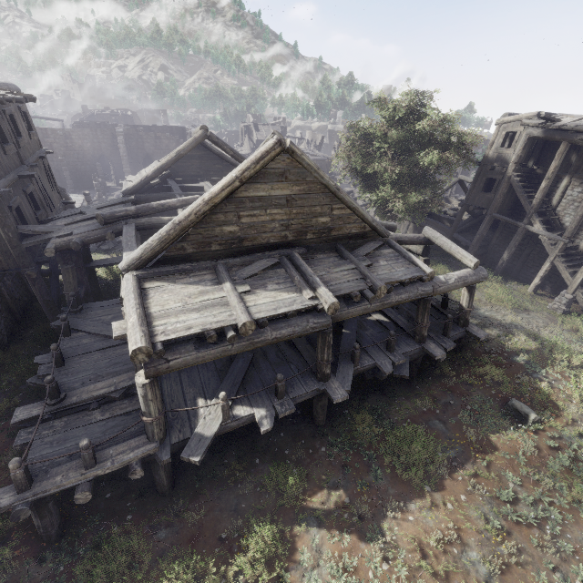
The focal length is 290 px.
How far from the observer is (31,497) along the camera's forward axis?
569 centimetres

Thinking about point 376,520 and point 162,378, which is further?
point 162,378

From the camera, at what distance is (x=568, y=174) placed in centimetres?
1770

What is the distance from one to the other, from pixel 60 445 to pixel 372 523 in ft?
24.5

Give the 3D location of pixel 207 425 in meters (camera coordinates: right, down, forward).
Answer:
(-2.07, 3.30, 7.15)

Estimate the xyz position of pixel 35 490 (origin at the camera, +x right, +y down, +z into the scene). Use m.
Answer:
(-5.05, 3.94, 5.77)

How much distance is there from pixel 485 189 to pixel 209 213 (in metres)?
21.3

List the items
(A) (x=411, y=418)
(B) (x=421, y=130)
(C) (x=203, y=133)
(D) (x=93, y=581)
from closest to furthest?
(D) (x=93, y=581) < (A) (x=411, y=418) < (C) (x=203, y=133) < (B) (x=421, y=130)

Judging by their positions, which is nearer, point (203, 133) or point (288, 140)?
point (288, 140)

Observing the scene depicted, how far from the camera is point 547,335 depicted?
41.7ft

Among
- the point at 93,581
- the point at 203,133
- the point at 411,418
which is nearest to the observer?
the point at 93,581

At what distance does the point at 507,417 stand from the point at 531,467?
1642 millimetres

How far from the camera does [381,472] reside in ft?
25.8

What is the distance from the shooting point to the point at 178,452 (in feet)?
28.1

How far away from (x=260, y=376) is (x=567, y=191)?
22019 millimetres

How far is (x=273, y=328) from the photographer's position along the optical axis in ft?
23.4

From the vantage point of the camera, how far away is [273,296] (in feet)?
24.7

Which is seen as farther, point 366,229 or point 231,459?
point 366,229

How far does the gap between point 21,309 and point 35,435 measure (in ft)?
34.8

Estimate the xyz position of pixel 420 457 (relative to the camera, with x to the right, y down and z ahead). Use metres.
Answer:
(3.57, 4.61, 8.08)

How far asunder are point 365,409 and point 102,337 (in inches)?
363

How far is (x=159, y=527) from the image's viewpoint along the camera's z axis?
689 centimetres

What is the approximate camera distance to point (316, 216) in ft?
29.7
